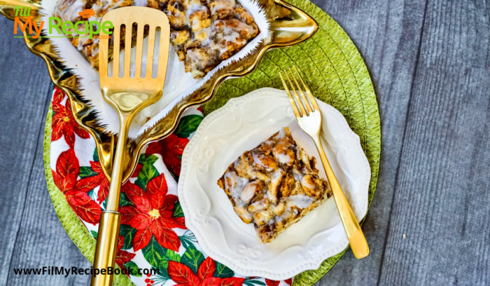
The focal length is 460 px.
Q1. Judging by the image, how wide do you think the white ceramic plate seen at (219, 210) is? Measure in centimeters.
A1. 19.3 centimeters

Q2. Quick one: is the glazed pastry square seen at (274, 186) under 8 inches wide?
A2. Yep

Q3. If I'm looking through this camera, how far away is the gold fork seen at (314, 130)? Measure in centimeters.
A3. 46.6 centimeters

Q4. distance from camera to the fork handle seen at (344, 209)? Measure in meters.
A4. 0.445 meters

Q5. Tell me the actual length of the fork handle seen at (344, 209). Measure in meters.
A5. 0.123 meters

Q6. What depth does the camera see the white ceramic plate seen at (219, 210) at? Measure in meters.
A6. 0.480 meters

